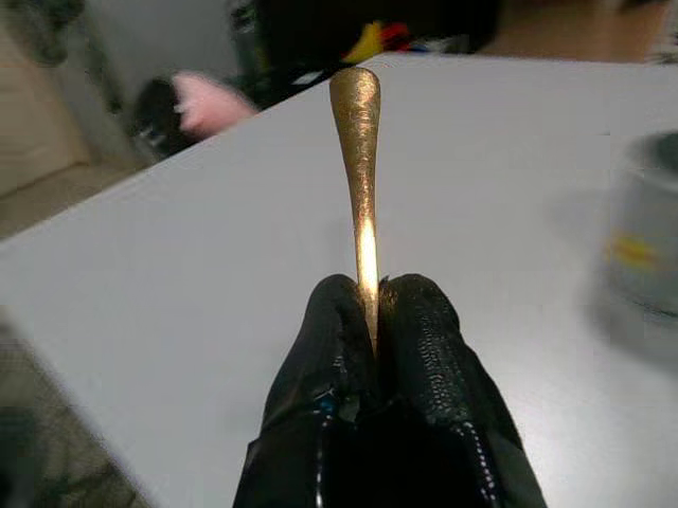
Question: Between the point at (208, 270) and the point at (95, 366), what's closest to the camera?
A: the point at (208, 270) B: the point at (95, 366)
Answer: B: the point at (95, 366)

Question: I want to know how far the point at (492, 214) is from the point at (616, 439).
A: 13.0 centimeters B: 26.2 centimeters C: 18.4 centimeters
Answer: C: 18.4 centimeters

Question: What's the distance from my viewpoint to the point at (140, 323)?
A: 6.7 centimeters B: 14.2 centimeters C: 30.1 centimeters D: 3.2 centimeters
Answer: C: 30.1 centimeters

Question: The point at (507, 285) — depth?
A: 42.3 centimeters B: 27.7 centimeters C: 64.6 centimeters D: 18.1 centimeters
Answer: B: 27.7 centimeters

Question: Can you tell if the point at (443, 245) is more than 65 centimeters away from the camera?
A: No B: Yes
Answer: A: No

Question: Given the point at (492, 214) and the point at (616, 439), return the one farther from the camera.
A: the point at (616, 439) B: the point at (492, 214)
Answer: B: the point at (492, 214)

